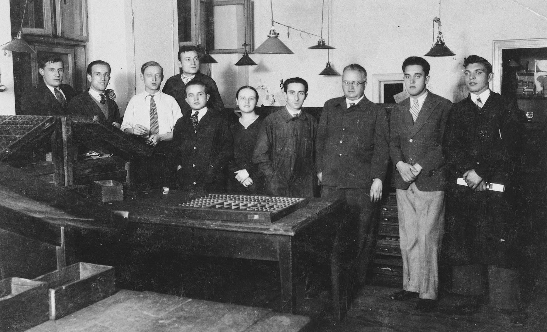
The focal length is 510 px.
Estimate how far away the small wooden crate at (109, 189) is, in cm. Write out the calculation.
Edge pixels: (92, 191), (123, 191)
Real size ~ 19.1 cm
Size in the image = 123 - 92 = 31 px
Distance from the camera = focal length * real size / size in the image = 510 * 19.1 / 31 = 314.2 cm
